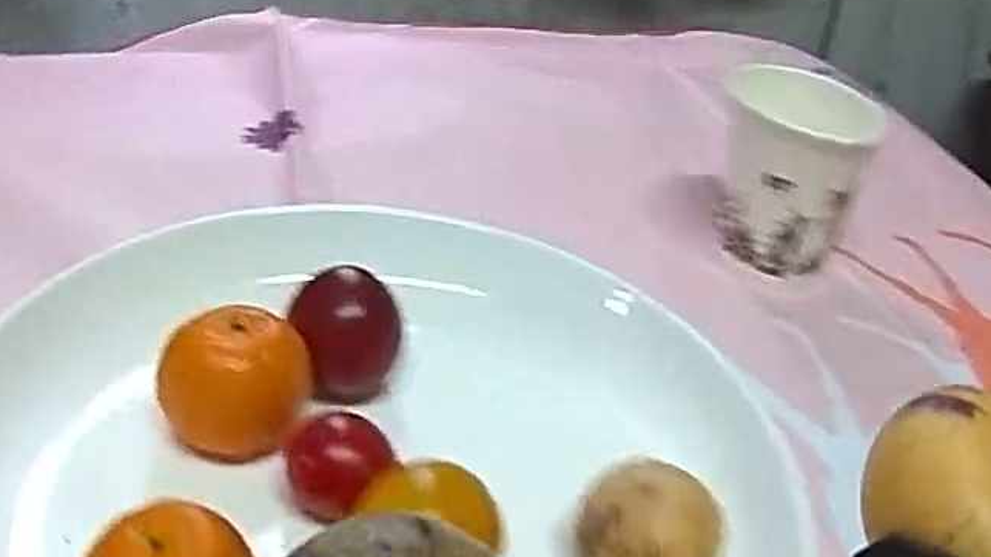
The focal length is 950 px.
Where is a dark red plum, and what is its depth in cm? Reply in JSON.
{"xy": [342, 332], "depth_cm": 29.5}
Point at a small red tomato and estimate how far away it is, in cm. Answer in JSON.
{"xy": [335, 463], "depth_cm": 25.9}
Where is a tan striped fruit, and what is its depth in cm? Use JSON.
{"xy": [651, 533], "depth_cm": 24.0}
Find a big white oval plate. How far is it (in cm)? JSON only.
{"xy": [717, 398], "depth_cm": 29.7}
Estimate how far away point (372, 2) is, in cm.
96.6
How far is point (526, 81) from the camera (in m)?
0.513
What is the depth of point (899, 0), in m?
1.050
